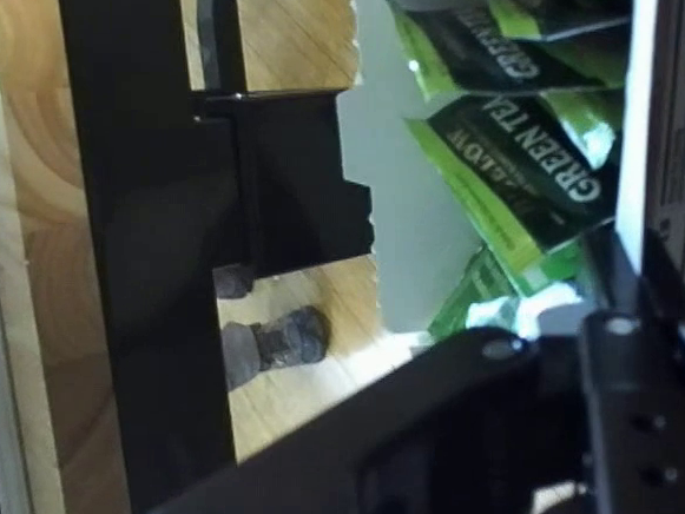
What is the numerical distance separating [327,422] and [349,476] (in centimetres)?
1.1

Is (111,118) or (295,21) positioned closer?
(111,118)

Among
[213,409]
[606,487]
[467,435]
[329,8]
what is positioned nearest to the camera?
[606,487]

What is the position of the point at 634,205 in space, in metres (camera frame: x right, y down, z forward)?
(0.055, -0.009, 0.156)

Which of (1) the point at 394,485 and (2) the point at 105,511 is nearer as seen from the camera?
(1) the point at 394,485

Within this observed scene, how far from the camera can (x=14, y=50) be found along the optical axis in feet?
1.283

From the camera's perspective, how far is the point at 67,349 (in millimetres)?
419

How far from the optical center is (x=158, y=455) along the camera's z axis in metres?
0.451

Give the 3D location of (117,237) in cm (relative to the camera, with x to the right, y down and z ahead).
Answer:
(-10.5, -1.0, 42.7)

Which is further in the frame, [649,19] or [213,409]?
[213,409]

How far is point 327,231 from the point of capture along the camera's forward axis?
0.500 meters

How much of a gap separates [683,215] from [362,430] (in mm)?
90

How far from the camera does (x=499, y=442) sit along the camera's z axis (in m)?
0.121

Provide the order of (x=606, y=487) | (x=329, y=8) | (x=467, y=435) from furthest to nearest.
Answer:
(x=329, y=8)
(x=467, y=435)
(x=606, y=487)

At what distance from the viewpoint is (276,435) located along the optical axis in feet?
6.777

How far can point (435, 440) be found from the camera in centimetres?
10.6

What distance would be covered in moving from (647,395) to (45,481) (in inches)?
15.81

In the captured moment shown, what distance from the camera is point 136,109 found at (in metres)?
0.426

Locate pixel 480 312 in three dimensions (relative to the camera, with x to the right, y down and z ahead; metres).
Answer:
(0.035, 0.014, 0.216)

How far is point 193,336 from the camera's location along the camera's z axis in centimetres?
45.8

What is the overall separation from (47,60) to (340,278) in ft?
4.220
